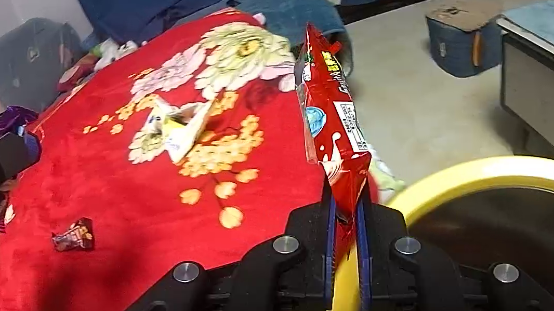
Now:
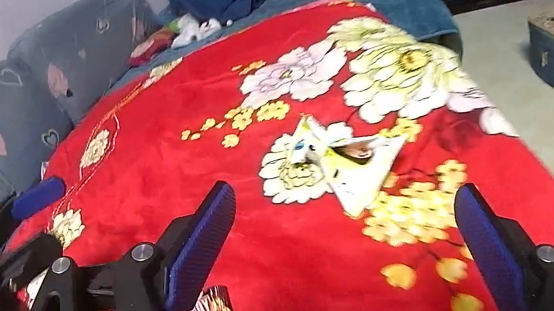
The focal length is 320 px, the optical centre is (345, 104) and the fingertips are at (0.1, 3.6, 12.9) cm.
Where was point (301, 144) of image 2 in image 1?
[152, 118]
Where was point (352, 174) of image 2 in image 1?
[177, 132]
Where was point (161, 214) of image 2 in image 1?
[64, 188]
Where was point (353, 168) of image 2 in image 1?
[178, 128]
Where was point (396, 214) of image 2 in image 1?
[203, 157]
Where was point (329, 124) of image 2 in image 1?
[181, 105]
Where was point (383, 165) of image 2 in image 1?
[198, 122]
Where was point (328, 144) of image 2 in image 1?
[166, 113]
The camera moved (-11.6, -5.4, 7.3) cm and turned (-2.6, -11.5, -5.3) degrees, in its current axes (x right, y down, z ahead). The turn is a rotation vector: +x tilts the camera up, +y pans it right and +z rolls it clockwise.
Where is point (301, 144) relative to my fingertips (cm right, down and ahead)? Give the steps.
In image 1: (152, 118)
Lens distortion: too large to triangulate
Depth ≈ 29.2 cm
Right of the camera ≈ -4.0 cm
Down from the camera ≈ 3.8 cm
Offset = (right, down, depth) - fingertips = (-4.0, 3.8, 29.2) - (0.1, 3.6, 12.9) = (-4.1, 0.2, 16.3) cm
Is that point where the fingertips would close? no
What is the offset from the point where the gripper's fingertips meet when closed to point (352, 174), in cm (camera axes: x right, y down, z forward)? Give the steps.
In image 1: (177, 132)
Lens distortion: too large to triangulate
Depth ≈ 24.9 cm
Right of the camera ≈ 0.6 cm
Down from the camera ≈ 5.6 cm
Offset = (right, down, depth) - fingertips = (0.6, 5.6, 24.9) - (0.1, 3.6, 12.9) = (0.5, 2.0, 12.0) cm
Is that point where the fingertips would close? no
